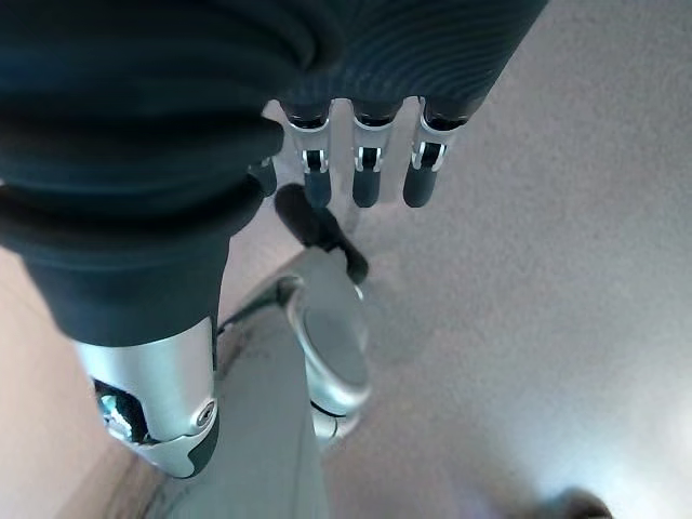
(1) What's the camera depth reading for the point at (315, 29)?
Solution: ~61 millimetres
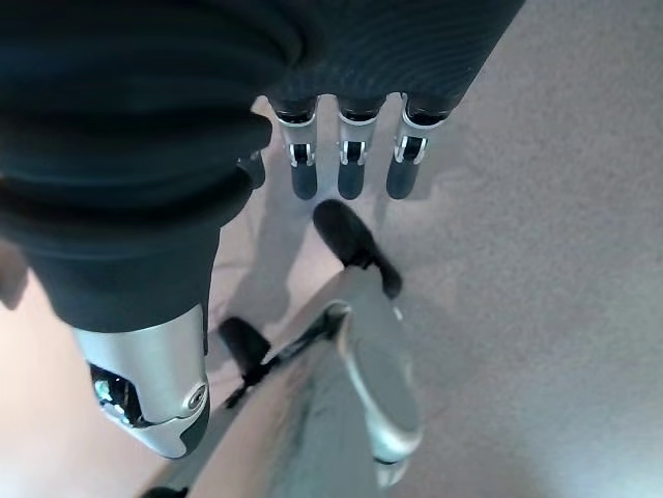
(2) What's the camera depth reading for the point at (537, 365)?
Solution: ~511 millimetres
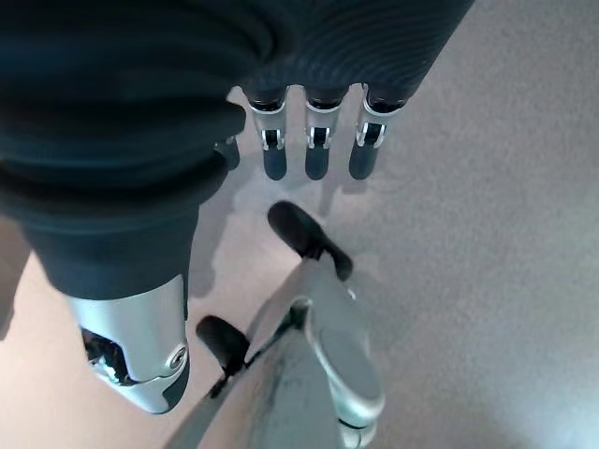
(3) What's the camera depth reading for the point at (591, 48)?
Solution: ~438 millimetres
